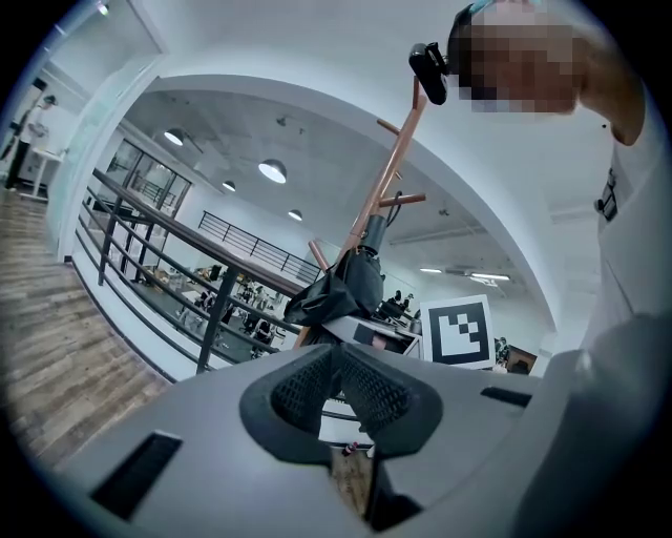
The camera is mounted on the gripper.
**Need the farther of the spot at pixel (441, 165) and the spot at pixel (376, 387) from the camera.**
The spot at pixel (441, 165)

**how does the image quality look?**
it's brightly lit with strong fisheye distortion and dark corners, and one face is pixelated.

**ok so the point located at (341, 295) and the spot at pixel (274, 266), which one is further away from the camera in this shot**
The spot at pixel (274, 266)

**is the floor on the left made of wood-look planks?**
yes, wood-look planks

**Compute the norm of the vector from the coat stand located at (397, 149) to the point located at (341, 295). [cm]**
36.4 cm

**How far off is the spot at pixel (467, 189) from whoever took this picture, in cm?**
103.3 cm

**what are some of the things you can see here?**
a wooden coat stand, dark railing, ceiling lamps, a black-and-white marker board and people

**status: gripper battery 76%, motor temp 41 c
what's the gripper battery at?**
76%

